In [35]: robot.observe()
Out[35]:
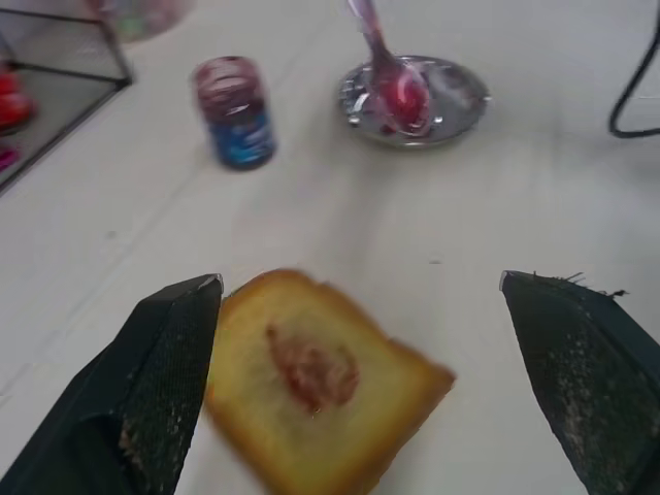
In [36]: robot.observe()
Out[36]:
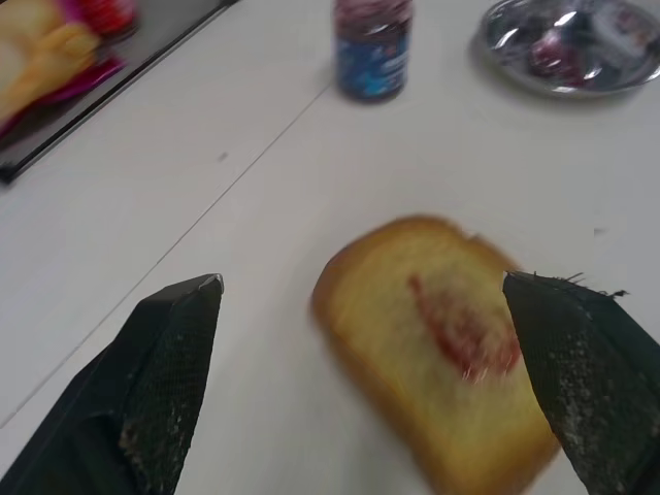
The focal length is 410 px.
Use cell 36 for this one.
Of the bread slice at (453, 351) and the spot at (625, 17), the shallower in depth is the bread slice at (453, 351).
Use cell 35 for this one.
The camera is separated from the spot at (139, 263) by 31cm.
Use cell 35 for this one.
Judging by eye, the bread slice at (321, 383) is 22cm from the camera.
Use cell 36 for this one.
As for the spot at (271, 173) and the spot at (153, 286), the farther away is the spot at (271, 173).
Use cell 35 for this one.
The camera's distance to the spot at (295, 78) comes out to 44cm.
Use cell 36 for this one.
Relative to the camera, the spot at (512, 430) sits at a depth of 17cm.
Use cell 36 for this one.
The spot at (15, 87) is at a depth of 30cm.
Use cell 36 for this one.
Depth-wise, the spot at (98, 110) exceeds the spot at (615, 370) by 29cm.
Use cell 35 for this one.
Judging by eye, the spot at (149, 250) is 32cm from the camera.
